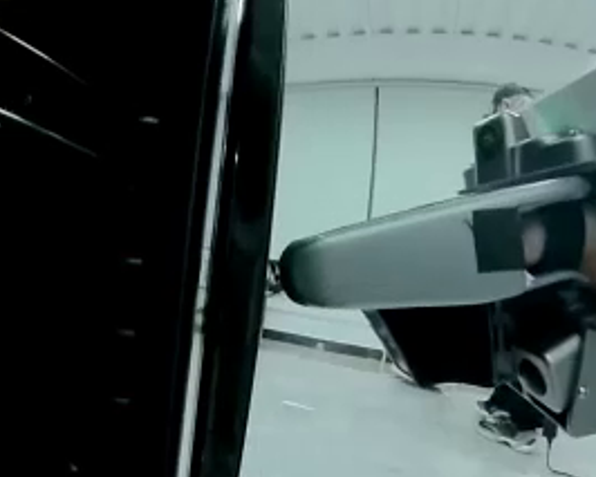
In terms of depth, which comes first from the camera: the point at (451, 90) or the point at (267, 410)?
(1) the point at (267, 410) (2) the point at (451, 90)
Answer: 1
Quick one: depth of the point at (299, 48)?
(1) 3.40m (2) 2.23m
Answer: 1
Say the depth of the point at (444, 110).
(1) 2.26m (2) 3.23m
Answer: 2
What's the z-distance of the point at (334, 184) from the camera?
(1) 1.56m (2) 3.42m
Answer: 2
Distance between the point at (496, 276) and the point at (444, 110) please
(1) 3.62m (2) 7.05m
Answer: 1
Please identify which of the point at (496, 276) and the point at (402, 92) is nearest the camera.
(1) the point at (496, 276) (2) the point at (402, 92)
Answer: 1
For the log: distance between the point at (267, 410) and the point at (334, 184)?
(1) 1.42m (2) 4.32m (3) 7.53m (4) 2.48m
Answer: 4
